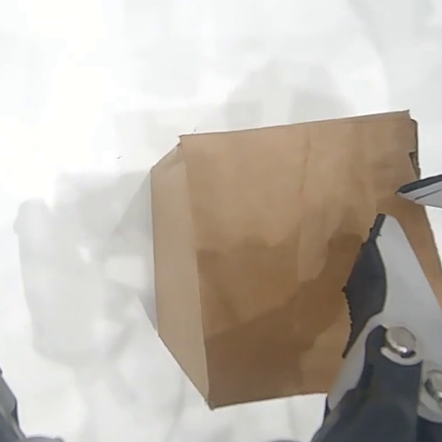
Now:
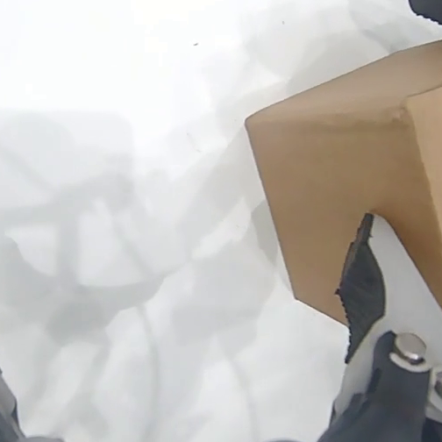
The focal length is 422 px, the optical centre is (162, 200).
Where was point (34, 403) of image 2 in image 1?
out of view
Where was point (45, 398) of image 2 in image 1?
out of view
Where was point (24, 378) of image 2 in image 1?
out of view
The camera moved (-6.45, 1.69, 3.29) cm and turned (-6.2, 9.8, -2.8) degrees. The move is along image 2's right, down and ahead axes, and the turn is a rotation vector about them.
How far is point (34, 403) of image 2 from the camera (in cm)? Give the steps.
In image 1: out of view, so can't triangulate
Depth by eye ≈ 15.3 cm
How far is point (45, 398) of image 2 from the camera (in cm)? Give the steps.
In image 1: out of view, so can't triangulate
Depth by eye ≈ 15.4 cm
